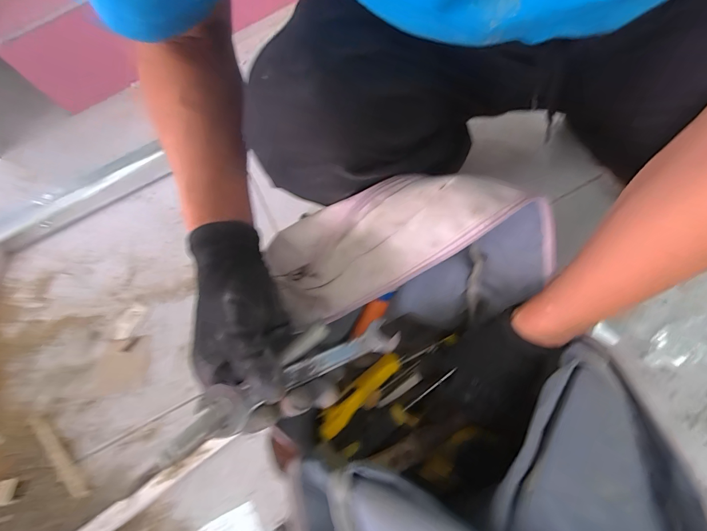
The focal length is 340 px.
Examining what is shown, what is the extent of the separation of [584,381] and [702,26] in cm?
27.8

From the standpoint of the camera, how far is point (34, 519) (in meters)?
0.43

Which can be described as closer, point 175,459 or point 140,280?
point 175,459

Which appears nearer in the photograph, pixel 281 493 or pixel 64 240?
pixel 281 493

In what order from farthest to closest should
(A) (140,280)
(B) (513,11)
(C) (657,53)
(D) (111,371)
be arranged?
1. (A) (140,280)
2. (D) (111,371)
3. (C) (657,53)
4. (B) (513,11)

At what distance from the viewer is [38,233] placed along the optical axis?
61.7 centimetres

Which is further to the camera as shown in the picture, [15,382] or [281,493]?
[15,382]

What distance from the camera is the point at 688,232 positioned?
194mm

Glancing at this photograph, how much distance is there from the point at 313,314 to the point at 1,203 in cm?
72.9

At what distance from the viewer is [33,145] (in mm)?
706

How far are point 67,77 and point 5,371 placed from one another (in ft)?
1.91

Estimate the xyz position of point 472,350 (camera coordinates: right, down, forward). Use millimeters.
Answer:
(145, 103, 408)

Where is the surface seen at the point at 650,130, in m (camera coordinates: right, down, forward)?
(0.255, -0.116, 0.288)

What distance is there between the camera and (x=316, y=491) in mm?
238

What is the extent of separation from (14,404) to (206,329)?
1.695 ft

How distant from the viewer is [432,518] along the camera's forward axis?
211mm

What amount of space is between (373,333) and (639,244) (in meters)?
0.19

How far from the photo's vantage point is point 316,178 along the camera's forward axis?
0.24 metres

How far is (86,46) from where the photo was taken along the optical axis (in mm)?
711

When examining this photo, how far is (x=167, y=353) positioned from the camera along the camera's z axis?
0.53 m

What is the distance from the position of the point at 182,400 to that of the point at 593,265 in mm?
529

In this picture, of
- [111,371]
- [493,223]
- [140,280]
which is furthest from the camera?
[140,280]

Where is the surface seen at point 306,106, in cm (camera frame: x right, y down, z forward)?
(-3.0, -10.0, 21.1)
